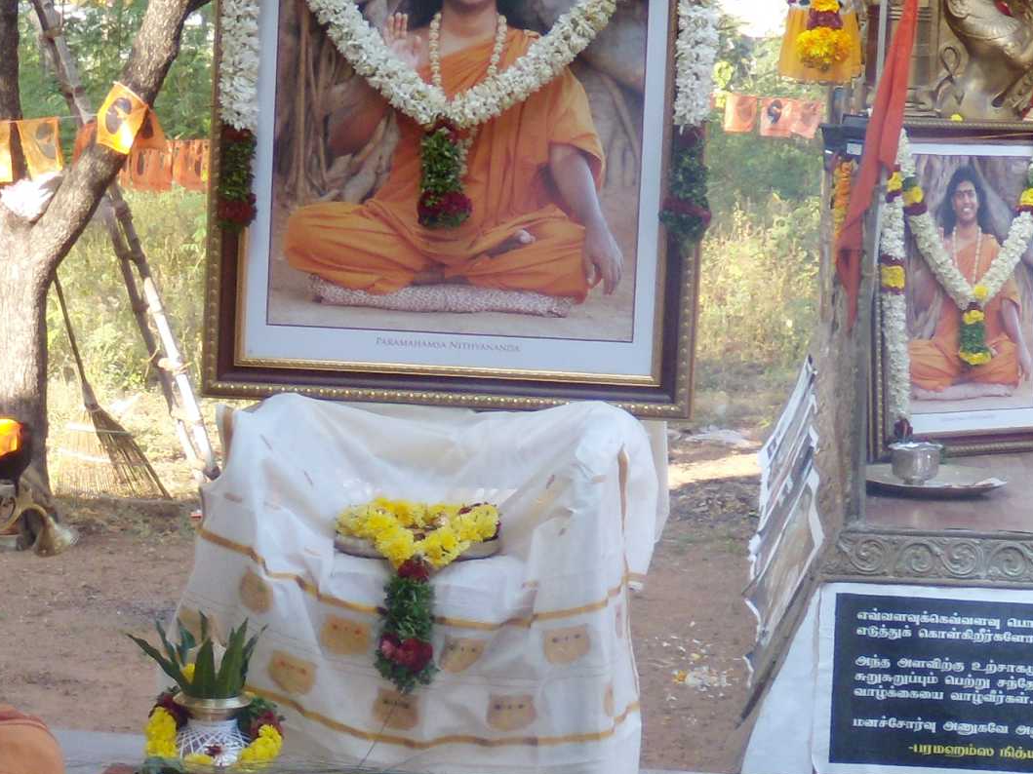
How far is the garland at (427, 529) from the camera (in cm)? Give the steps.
Opposite edges: (334, 525), (497, 535)
True span ≈ 27.8 cm
Span in pixels = √((497 - 334)² + (535 - 525)²) = 163 px
Focal length ≈ 3090 px
Depth = focal length · true span / span in pixels = 3090 · 27.8 / 163 = 527.0 cm
